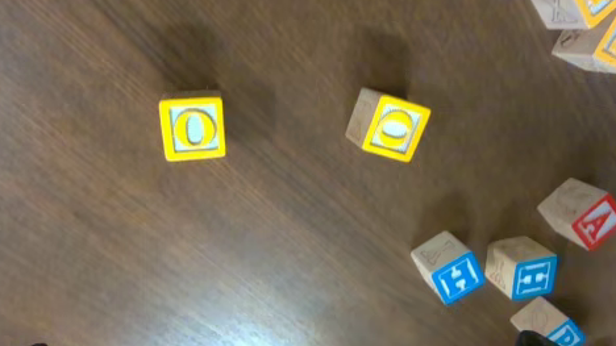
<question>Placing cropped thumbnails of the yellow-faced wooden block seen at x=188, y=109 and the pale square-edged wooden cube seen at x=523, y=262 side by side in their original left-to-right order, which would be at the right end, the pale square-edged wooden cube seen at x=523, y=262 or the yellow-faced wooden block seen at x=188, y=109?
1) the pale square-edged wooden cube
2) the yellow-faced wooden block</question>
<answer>1)</answer>
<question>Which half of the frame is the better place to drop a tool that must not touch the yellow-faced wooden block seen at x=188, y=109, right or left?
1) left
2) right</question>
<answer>2)</answer>
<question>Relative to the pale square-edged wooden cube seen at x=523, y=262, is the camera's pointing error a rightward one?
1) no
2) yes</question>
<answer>1)</answer>
